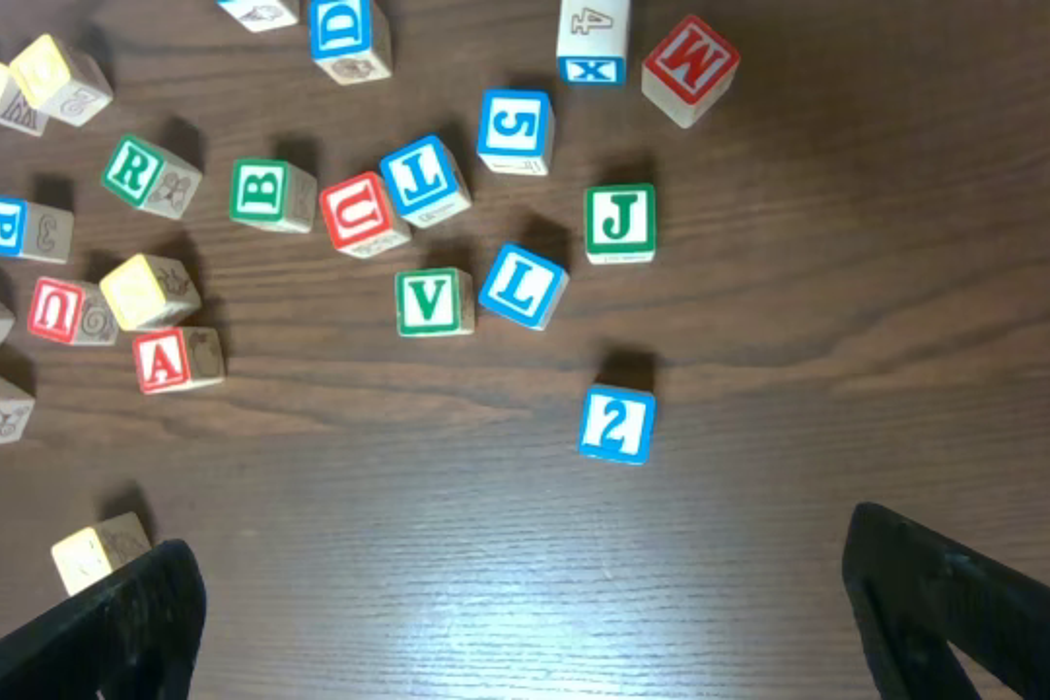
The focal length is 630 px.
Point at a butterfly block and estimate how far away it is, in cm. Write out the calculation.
Position in the image: (152, 177)
Opposite edges: (138, 206), (166, 150)
Apparent span = sqrt((166 - 138)**2 + (206 - 150)**2) = 63 px
Actual span ~ 3.2 cm
Distance = focal length * actual span / apparent span = 630 * 3.2 / 63 = 32.0 cm
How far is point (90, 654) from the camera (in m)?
0.07
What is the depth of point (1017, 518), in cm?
27.2
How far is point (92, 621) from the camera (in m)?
0.07
